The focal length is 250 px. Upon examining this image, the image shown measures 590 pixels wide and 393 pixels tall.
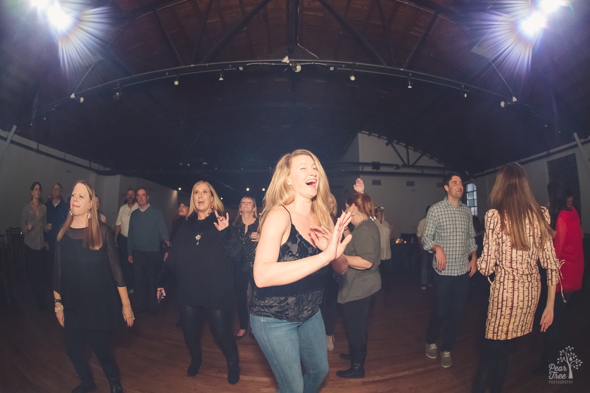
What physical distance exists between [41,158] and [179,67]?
3.52 m

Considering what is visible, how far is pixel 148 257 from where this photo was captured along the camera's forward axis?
389 centimetres

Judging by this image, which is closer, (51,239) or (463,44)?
(51,239)

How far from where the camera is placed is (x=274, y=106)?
820 cm

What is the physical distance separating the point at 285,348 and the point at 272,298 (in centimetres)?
23

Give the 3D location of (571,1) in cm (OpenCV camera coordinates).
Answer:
(229, -161, 207)

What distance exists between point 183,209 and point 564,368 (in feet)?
15.4

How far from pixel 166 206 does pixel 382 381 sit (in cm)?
1513

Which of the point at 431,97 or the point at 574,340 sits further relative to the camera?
the point at 431,97

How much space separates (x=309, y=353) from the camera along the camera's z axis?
1.28m

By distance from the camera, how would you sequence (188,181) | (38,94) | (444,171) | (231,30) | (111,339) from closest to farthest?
1. (38,94)
2. (111,339)
3. (231,30)
4. (444,171)
5. (188,181)

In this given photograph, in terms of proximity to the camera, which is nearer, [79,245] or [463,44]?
[79,245]

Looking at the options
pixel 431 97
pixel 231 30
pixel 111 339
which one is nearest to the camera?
pixel 111 339

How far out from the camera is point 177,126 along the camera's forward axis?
977cm

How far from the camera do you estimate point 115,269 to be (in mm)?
1916

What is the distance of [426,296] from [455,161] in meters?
8.74

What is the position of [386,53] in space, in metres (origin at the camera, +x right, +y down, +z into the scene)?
(2.23, -3.48, 6.10)

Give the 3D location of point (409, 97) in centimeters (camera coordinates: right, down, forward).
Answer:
(376, -324, 822)

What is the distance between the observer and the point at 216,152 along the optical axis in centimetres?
1336

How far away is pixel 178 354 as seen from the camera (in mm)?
2898

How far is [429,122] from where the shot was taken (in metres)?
9.34

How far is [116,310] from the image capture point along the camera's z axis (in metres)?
1.92

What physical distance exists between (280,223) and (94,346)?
6.46ft
